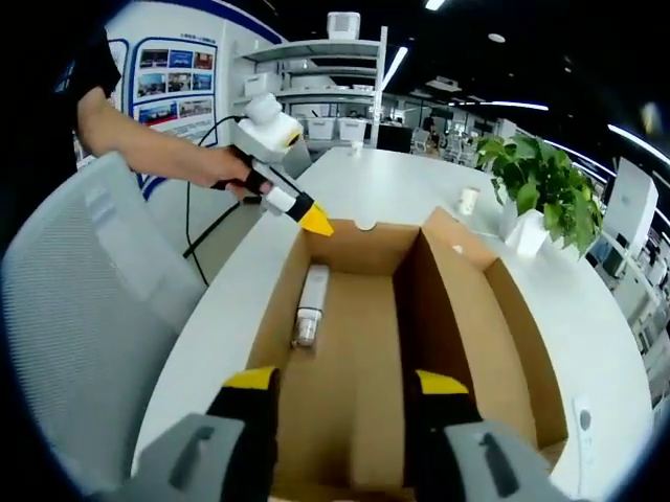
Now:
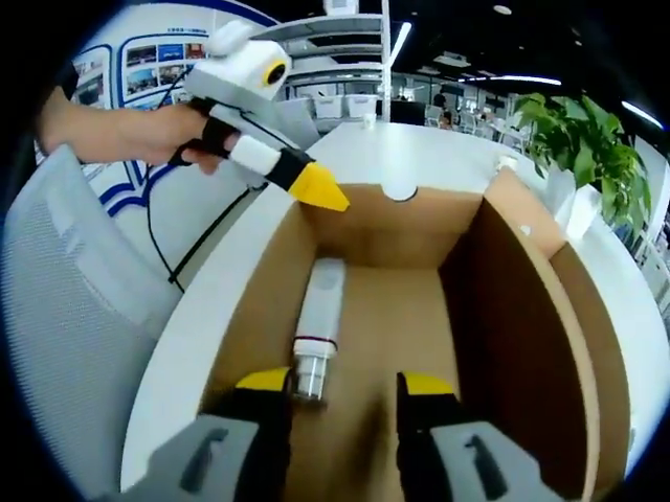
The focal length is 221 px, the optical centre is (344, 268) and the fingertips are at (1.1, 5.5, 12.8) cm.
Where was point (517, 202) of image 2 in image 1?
[449, 231]
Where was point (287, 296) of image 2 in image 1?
[293, 287]
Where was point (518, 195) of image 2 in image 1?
[450, 226]
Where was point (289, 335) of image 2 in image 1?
[294, 309]
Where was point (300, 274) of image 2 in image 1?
[301, 273]
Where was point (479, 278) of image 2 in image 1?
[416, 283]
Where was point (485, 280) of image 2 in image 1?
[418, 284]
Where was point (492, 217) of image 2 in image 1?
[424, 243]
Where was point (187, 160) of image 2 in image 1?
[226, 188]
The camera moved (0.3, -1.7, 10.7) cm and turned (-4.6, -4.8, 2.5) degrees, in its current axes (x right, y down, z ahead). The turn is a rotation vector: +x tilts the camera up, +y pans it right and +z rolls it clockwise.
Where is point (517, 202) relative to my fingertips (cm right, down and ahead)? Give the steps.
Same point in image 1: (449, 231)
Lens distortion: too large to triangulate
Depth by eye ≈ 15.2 cm
Right of the camera ≈ 16.2 cm
Down from the camera ≈ -6.2 cm
Offset = (right, down, depth) − fingertips = (16.2, -6.2, 15.2) − (1.1, 5.5, 12.8) = (15.1, -11.7, 2.4) cm
Would the fingertips close on that exact spot? no
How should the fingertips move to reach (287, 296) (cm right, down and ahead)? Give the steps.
Same point in image 1: (293, 287)
Lens distortion: small
With the camera's turn undone = (293, 287) rotated by (4.6, 4.8, -2.5) degrees = (313, 271)
Parallax in x = 313 − 287 = 26 px
Pixels from centre = 313 − 344 = -31 px
Depth = (focal length × move right − pixels from centre × move ahead) ÷ parallax = (221 × 0.3 − (-31) × 10.7) ÷ 26 = (66.3 − (-331.7)) ÷ 26 = 398 ÷ 26 = 15.3 cm
Right of the camera ≈ -4.1 cm
Down from the camera ≈ 2.0 cm
Offset = (right, down, depth) − fingertips = (-4.1, 2.0, 15.3) − (1.1, 5.5, 12.8) = (-5.2, -3.5, 2.5) cm
Would the fingertips close on that exact spot? no
